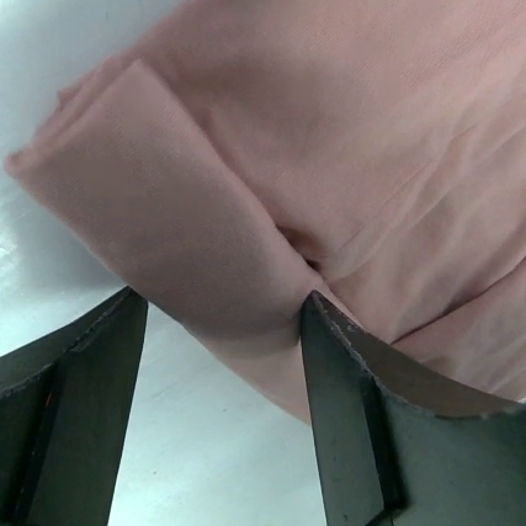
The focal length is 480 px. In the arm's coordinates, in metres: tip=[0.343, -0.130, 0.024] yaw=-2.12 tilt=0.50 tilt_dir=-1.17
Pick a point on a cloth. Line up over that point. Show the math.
Cloth: pixel (388, 127)
Where the gripper would land: (221, 298)
Offset right in the image: about 0.057 m
Offset up in the image: about 0.047 m
Image right, in the arm's axes = (cos(yaw), sin(yaw)) = (cos(-2.12), sin(-2.12)) = (-0.522, -0.853)
Image up, in the arm's axes = (-sin(yaw), cos(yaw)) = (0.853, -0.522)
Move = offset right * image right + offset up * image up = 0.057 * (-0.522, -0.853) + 0.047 * (0.853, -0.522) = (0.010, -0.073) m
New position = tip + move = (0.343, -0.130) + (0.010, -0.073) = (0.353, -0.203) m
Distance to move = sqrt(0.010^2 + (-0.073)^2) = 0.074 m
Already lined up (within 0.02 m)? 0.074 >= 0.02, so no
